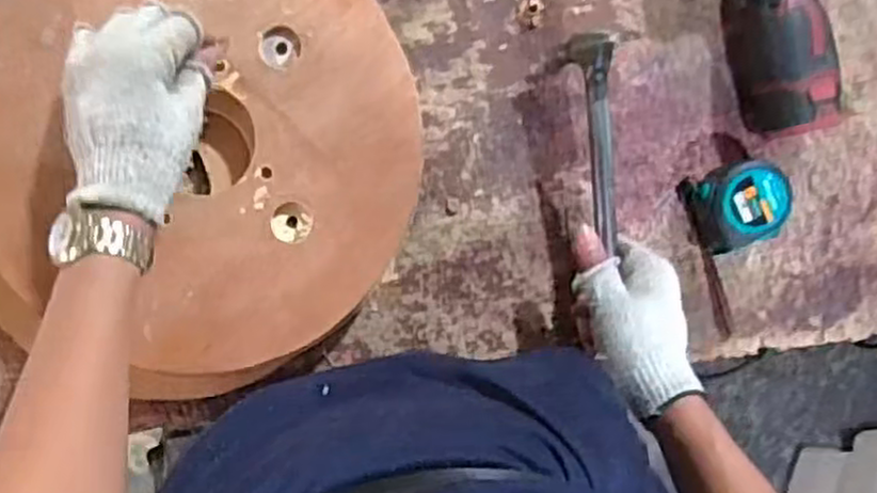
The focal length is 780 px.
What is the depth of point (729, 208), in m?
0.563
